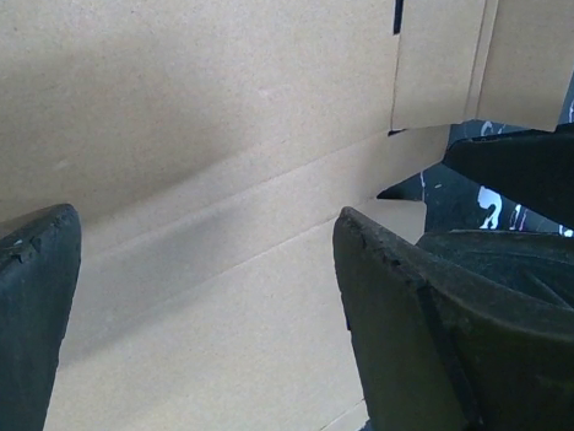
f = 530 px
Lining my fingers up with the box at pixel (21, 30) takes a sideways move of four centimetres left.
